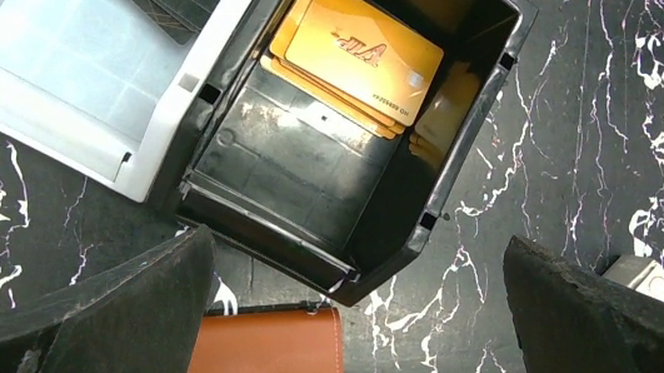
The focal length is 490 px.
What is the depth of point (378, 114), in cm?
29.4
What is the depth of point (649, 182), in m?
0.366
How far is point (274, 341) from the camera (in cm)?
26.8
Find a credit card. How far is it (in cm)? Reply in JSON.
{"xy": [353, 46], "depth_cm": 28.7}
